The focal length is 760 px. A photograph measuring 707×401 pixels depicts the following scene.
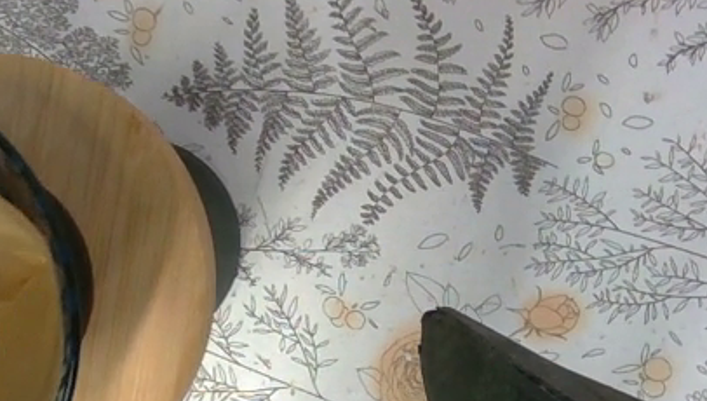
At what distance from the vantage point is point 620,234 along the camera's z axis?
1.055 feet

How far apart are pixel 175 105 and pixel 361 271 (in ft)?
0.35

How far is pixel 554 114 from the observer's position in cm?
32.1

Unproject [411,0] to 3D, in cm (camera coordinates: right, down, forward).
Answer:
(2.2, -8.1, 32.1)

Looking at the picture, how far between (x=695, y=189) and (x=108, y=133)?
0.777ft

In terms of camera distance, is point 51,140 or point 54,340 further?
point 51,140

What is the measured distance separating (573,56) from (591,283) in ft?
0.30

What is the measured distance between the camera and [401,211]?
1.060 ft

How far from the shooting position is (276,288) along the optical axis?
325 mm

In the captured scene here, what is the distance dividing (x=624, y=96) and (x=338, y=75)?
0.11 meters

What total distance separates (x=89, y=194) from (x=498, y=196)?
0.615ft

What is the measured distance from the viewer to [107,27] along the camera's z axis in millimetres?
323

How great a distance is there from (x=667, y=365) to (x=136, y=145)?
239mm

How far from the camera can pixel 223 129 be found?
323mm

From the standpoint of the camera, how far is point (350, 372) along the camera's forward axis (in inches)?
12.79

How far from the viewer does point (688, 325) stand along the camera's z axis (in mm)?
322

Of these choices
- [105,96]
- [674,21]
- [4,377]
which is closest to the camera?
[4,377]

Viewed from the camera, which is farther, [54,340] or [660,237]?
[660,237]

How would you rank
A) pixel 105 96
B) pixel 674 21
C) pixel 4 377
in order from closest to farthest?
pixel 4 377
pixel 105 96
pixel 674 21

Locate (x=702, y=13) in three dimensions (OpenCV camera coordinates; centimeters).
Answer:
(13.0, -7.1, 31.9)

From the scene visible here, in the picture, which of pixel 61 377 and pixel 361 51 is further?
pixel 361 51

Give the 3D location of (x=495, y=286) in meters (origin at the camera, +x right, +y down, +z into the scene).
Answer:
(0.056, 0.036, 0.323)

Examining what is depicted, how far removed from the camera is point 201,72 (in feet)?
1.06
